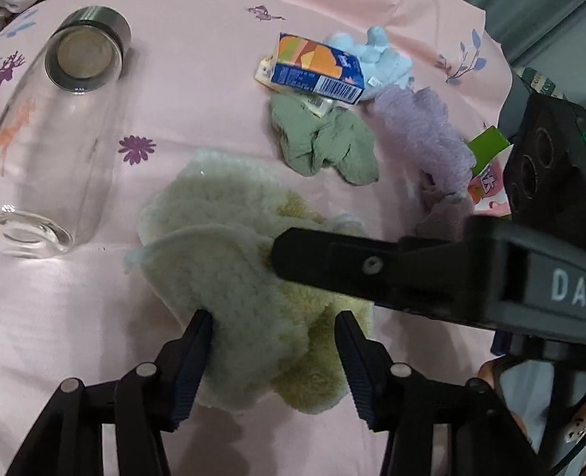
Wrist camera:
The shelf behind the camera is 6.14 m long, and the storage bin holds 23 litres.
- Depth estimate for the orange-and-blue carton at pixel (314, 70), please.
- 7.1 in
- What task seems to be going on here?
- The gripper seems to be about to pick up a crumpled, pale, soft item.
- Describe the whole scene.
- A black gripper reaches over a pale surface with a small dark flower pattern. A crumpled, pale, soft-looking item lies in the middle, with several other crumpled items and a few small colourful things beyond it. A clear, glass-like object stands to one side.
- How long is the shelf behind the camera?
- 6.14 m
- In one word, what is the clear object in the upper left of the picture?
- Glass
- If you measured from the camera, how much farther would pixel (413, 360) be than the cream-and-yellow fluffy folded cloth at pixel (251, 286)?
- 2.9 in
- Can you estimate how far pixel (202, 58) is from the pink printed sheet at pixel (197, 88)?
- 1.8 in
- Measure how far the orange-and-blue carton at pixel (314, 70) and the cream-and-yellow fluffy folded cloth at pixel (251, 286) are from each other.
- 6.5 in
